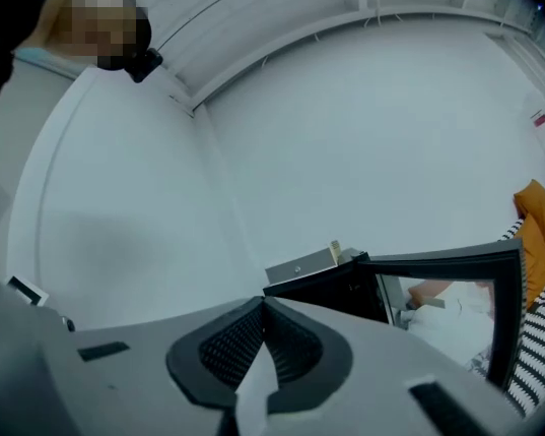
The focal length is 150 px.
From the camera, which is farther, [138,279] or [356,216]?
[356,216]

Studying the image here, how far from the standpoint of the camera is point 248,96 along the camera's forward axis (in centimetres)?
112.1

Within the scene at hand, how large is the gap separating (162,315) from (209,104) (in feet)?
5.731

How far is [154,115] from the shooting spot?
0.809 meters

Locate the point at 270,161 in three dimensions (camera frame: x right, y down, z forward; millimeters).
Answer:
(-11, -368, 962)

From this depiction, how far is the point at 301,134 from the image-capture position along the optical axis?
907mm

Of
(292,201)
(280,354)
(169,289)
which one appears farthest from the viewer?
(292,201)

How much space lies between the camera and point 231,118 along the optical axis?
3.743 feet

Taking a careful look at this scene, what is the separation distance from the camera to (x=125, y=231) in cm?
44.7

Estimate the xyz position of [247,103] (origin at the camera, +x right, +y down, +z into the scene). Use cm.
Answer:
(-20.0, -96.2, 111.1)

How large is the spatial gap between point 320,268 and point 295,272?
0.083 m

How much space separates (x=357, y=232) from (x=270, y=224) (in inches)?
19.03

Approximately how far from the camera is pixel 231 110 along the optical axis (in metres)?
1.158

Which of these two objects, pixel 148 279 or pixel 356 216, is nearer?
pixel 148 279

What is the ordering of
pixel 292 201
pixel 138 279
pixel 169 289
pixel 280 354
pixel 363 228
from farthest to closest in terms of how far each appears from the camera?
1. pixel 292 201
2. pixel 363 228
3. pixel 169 289
4. pixel 138 279
5. pixel 280 354

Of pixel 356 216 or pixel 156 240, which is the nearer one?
pixel 156 240

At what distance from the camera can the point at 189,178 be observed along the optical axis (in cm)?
92.8

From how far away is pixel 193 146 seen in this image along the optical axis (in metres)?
1.117

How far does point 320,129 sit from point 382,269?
86.6 cm

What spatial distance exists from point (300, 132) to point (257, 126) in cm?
34.3

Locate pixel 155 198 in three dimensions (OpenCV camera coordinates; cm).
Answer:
(-57.4, -10.1, 63.9)

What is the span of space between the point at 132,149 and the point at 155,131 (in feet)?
0.956

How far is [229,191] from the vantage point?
1.015m
